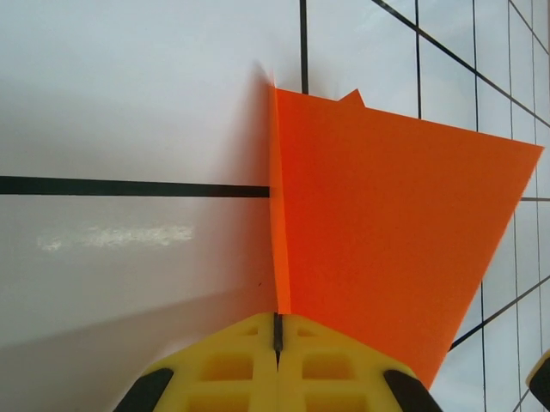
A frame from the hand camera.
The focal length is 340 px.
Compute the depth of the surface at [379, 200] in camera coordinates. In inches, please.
around 4.4 in

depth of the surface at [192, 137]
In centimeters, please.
around 10.2 cm

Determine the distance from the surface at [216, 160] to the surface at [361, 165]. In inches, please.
around 1.9 in

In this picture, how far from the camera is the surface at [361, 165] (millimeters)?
around 112 mm

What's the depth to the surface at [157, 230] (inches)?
around 3.7 in

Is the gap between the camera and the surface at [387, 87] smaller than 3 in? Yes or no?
no

